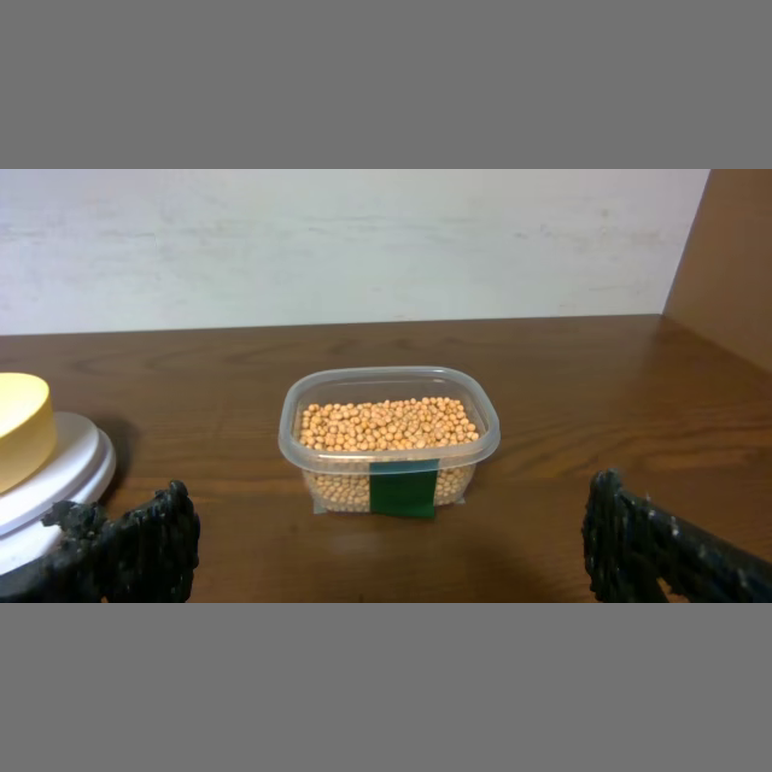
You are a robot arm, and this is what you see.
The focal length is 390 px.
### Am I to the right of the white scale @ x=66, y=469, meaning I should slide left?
Yes

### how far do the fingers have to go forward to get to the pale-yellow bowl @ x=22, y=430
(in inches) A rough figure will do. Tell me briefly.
The pale-yellow bowl @ x=22, y=430: 6 inches.

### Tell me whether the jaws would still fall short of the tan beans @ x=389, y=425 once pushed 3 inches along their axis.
Yes

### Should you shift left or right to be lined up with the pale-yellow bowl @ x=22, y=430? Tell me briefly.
I'm going with left.

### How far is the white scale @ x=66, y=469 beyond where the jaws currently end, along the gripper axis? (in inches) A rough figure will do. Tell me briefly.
Approx. 6 inches.

